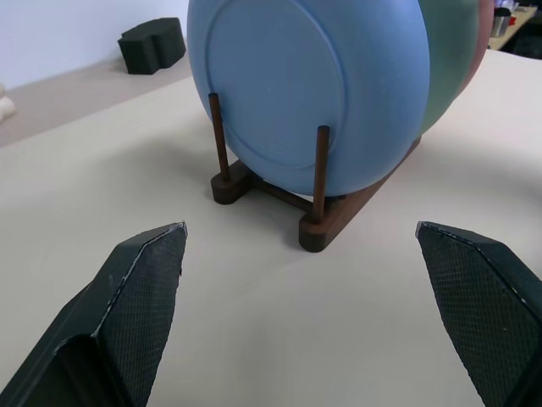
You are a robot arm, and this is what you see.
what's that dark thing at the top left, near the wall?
a dark, chunky block-like object

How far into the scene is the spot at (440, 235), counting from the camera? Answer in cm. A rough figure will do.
9 cm

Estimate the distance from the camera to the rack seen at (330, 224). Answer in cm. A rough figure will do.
25 cm

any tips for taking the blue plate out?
Grip it by the rim and lift it straight up so it clears the wooden pegs.

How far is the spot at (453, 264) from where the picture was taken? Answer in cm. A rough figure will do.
8 cm

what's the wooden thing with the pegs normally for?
holding plates upright

